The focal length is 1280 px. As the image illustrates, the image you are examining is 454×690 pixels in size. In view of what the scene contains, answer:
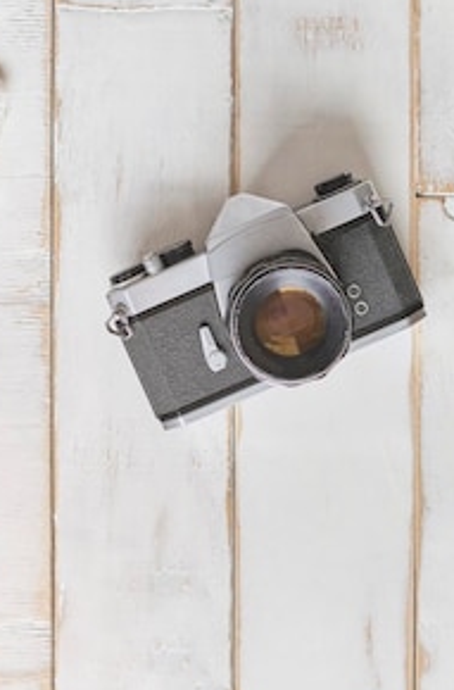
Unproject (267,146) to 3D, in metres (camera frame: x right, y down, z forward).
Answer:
(0.03, -0.15, 0.97)

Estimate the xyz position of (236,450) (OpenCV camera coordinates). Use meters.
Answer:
(0.01, 0.08, 0.99)

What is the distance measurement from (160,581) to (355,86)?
0.41 meters

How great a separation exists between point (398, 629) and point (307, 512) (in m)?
0.11

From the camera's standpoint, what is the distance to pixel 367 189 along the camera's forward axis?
93cm

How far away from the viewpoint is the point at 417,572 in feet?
3.25

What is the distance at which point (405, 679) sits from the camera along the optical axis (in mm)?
995

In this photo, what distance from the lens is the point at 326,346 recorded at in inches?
35.7

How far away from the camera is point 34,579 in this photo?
39.3 inches

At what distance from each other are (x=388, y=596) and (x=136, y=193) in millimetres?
364

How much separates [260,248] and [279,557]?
0.80 ft

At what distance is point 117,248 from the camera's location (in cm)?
98

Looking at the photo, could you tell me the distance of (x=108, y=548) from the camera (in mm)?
995

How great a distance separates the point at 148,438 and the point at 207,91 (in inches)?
10.6

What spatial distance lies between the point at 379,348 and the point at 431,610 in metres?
0.21

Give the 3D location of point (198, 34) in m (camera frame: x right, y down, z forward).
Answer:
(-0.02, -0.24, 0.96)

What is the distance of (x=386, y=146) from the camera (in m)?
0.97

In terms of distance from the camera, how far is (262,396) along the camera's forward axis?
0.98m
